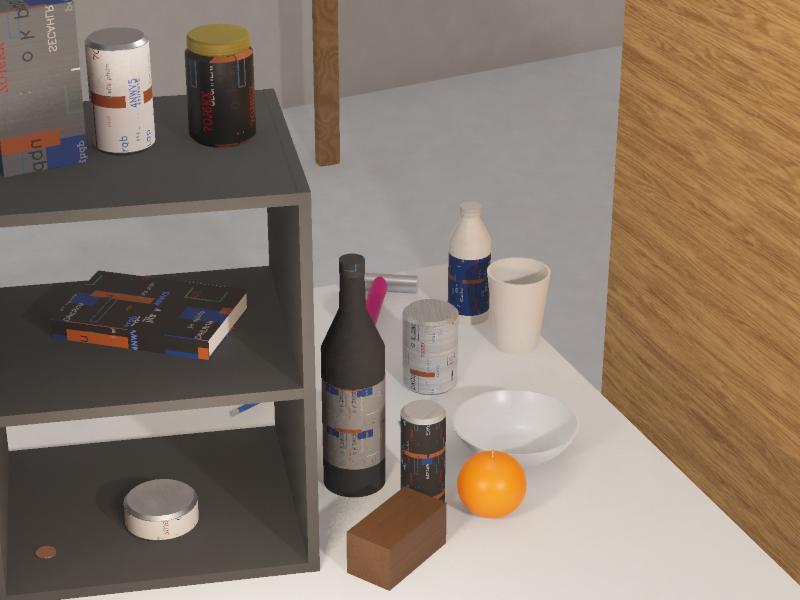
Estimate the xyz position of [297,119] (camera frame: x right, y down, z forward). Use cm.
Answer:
(-28.5, -50.2, 490.8)

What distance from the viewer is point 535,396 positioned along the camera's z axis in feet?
7.423

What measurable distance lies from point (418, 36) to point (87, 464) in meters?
3.117

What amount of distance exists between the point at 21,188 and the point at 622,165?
3.939 ft

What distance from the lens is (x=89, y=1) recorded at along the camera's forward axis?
15.002 feet

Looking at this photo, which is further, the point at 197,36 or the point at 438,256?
the point at 438,256

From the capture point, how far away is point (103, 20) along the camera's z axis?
4.613 m

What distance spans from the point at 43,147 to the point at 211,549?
0.504 metres

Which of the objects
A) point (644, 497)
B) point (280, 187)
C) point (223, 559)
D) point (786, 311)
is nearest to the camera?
point (280, 187)

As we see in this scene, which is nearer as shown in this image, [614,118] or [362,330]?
[362,330]

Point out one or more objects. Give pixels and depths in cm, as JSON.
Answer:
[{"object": "bowl", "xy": [516, 424], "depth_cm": 225.9}]

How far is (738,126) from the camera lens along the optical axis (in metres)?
2.410

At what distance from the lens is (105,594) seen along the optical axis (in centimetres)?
195.4

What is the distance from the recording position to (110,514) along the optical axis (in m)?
2.071

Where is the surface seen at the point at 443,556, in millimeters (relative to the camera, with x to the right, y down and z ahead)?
(50, 294, 2019)

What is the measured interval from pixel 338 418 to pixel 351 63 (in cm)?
305.9

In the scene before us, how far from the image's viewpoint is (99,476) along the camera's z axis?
7.032 ft

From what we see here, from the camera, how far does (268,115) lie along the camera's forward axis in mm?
1970
